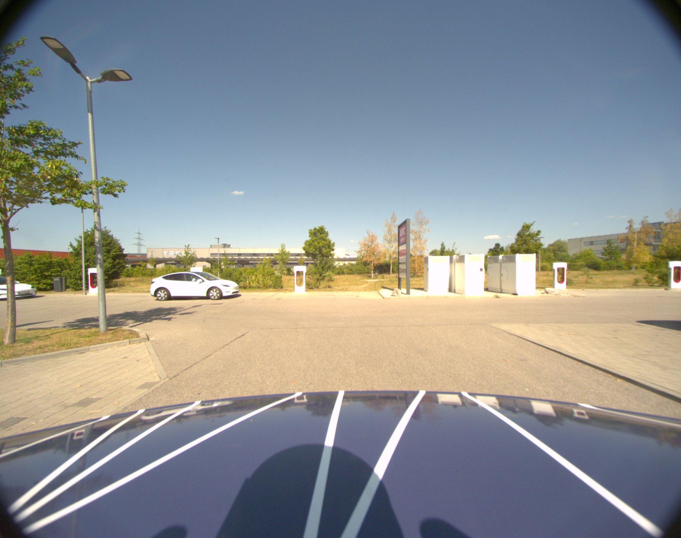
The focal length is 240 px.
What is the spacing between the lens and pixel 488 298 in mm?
12841

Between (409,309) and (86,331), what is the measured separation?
10414mm

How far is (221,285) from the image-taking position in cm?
1350

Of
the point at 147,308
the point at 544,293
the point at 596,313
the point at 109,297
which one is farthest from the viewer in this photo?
the point at 109,297

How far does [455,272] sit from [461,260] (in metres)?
1.18

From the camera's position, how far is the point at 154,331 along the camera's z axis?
22.0 ft

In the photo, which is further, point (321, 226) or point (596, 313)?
point (321, 226)

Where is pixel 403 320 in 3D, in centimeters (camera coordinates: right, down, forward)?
(193, 152, 748)

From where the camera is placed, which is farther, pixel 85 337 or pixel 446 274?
pixel 446 274

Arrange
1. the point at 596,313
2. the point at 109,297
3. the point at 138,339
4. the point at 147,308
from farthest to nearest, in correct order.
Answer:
the point at 109,297, the point at 147,308, the point at 596,313, the point at 138,339

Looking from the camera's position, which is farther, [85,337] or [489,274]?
[489,274]

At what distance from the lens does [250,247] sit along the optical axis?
79.7 metres

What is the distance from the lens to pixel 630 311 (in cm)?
856

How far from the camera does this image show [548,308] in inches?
373

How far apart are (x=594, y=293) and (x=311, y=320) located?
1751cm

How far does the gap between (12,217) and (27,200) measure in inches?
35.2

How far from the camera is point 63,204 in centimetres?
472

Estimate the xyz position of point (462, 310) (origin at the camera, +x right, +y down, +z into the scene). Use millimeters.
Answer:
(4703, 1494, 9317)

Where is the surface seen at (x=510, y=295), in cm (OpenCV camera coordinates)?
(962, 135, 1365)

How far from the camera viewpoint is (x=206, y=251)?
79.1 m

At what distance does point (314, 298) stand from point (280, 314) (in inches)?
217

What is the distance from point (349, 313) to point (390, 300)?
4.66 meters

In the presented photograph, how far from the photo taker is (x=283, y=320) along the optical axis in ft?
26.2
